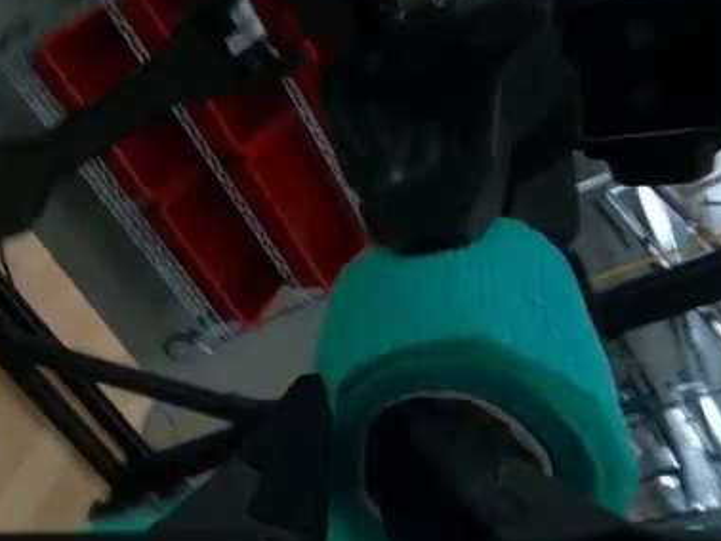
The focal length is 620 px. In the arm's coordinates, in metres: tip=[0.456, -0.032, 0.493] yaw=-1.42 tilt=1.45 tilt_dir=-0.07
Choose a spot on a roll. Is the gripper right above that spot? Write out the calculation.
Roll: pixel (470, 353)
Where the gripper would land: (349, 398)
Offset right in the image ~ -0.006 m, ignoring height (the point only appears right of the landing spot because of the viewpoint)
Offset up in the image ~ -0.007 m, ignoring height (the point only appears above the landing spot because of the viewpoint)
Image right, in the arm's axes = (cos(yaw), sin(yaw)) = (cos(-1.42), sin(-1.42)) = (0.150, -0.989)
Image up, in the arm's axes = (-sin(yaw), cos(yaw)) = (0.989, 0.150)
Move = offset right * image right + offset up * image up = -0.006 * (0.150, -0.989) + (-0.007) * (0.989, 0.150) = (-0.008, 0.005) m
Target = tip + move = (0.456, -0.032) + (-0.008, 0.005) = (0.448, -0.027) m
Length of the move = sqrt((-0.008)**2 + 0.005**2) = 0.009 m
Lined up (within 0.02 m)? 0.009 < 0.02, so yes
